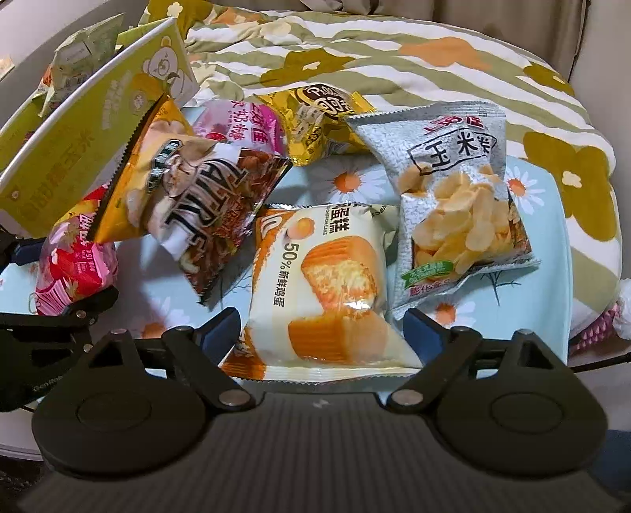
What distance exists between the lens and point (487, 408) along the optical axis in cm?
4.7

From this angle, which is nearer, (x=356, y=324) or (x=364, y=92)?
(x=356, y=324)

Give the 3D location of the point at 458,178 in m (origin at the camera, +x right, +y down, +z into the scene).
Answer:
(0.075, -0.036, 0.143)

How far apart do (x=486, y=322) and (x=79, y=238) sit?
0.897 feet

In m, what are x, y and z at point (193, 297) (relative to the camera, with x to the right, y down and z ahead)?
(-0.086, 0.036, 0.187)

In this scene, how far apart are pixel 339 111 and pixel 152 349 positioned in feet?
0.611

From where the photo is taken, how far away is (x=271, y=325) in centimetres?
11.8

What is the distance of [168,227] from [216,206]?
0.102 feet

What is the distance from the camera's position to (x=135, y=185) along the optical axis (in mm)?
146

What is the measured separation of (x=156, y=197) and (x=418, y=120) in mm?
157

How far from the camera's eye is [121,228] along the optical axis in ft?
0.487

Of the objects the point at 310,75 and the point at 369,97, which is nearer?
the point at 369,97

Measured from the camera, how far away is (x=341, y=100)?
0.204 meters

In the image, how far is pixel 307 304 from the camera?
117 mm

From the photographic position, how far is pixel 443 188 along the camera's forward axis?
0.144m

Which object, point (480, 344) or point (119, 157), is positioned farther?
point (119, 157)

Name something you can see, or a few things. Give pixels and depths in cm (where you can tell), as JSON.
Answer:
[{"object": "striped floral duvet", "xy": [394, 51], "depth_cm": 69.4}, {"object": "grey corn-chip bag", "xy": [462, 205]}, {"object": "egg-cake packet", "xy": [327, 284], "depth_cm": 11.9}]

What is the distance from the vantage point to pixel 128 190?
14.6 cm
